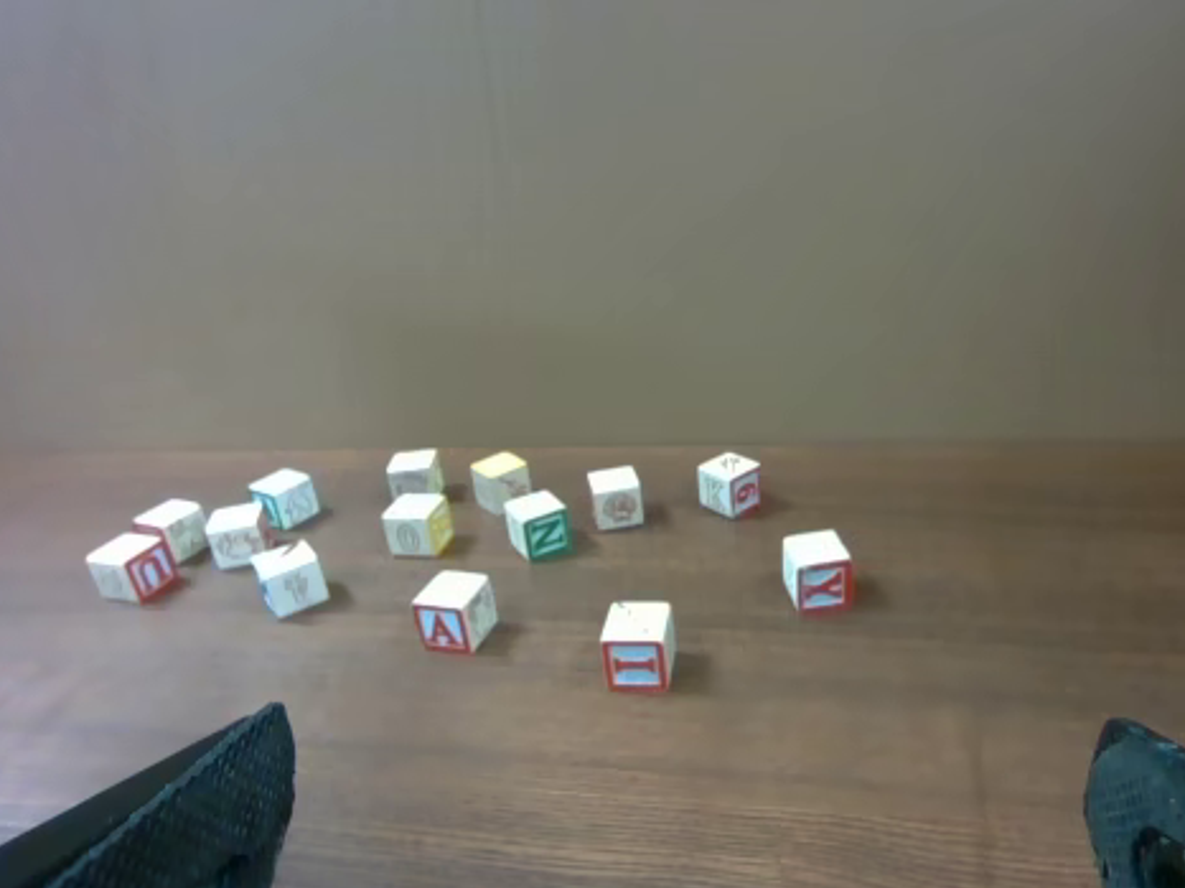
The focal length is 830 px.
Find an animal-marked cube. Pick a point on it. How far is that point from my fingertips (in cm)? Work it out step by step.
Where the fingertips would meet: at (689, 760), depth ≈ 9.5 cm
Animal-marked cube: at (639, 624), depth ≈ 38.4 cm
Ahead = object depth - fingertip depth = 38.4 - 9.5 = 28.9 cm
Right of the fingertips ≈ -2.4 cm
Down from the fingertips ≈ 4.3 cm
Distance = √(ahead² + right² + down²) = √(28.9² + (-2.4)² + 4.3²) = 29.3 cm
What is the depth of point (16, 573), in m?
0.533
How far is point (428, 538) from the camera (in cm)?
50.5
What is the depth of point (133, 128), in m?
0.594
